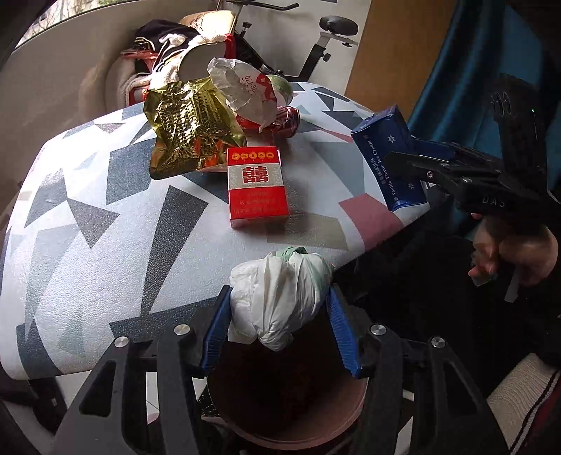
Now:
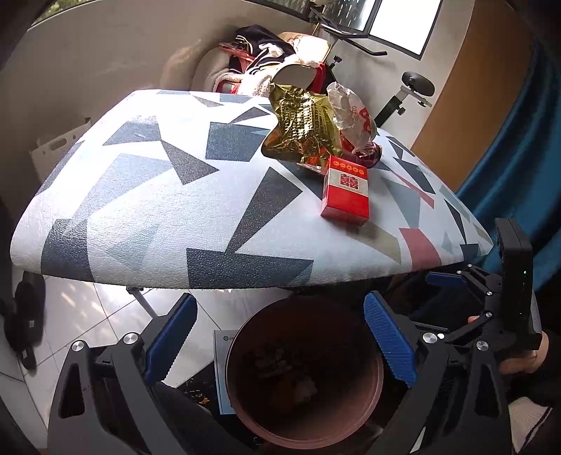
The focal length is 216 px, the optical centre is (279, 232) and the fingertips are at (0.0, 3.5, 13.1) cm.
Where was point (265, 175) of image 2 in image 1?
[165, 199]
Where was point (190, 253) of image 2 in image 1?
[114, 328]
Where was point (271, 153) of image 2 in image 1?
[163, 173]
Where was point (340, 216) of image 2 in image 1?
[255, 222]
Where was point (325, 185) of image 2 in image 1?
[228, 189]
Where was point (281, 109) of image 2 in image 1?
[160, 116]
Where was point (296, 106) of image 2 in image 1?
[177, 105]
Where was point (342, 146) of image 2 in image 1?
[242, 130]
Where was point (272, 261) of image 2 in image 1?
[187, 310]
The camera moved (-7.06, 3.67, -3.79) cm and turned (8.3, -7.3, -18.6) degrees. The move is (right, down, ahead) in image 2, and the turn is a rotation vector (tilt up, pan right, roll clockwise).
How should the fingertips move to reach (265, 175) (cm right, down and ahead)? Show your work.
Same point in image 1: (165, 199)
Lens distortion: too large to triangulate
Estimated depth ≈ 28.3 cm
Right of the camera ≈ -1.8 cm
Down from the camera ≈ -7.8 cm
From the fingertips = (right, down, depth) - fingertips = (-1.8, -7.8, 28.3) - (0.0, 3.5, 13.1) = (-1.8, -11.3, 15.2) cm
If I closed now, would that point be between the fingertips? no
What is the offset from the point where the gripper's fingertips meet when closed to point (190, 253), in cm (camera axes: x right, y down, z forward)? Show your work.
Same point in image 1: (114, 328)
Lens distortion: too large to triangulate
Estimated depth ≈ 18.0 cm
Right of the camera ≈ -7.9 cm
Down from the camera ≈ 1.9 cm
From the fingertips = (right, down, depth) - fingertips = (-7.9, 1.9, 18.0) - (0.0, 3.5, 13.1) = (-7.9, -1.6, 4.9) cm
If I closed now, would that point be between the fingertips? no
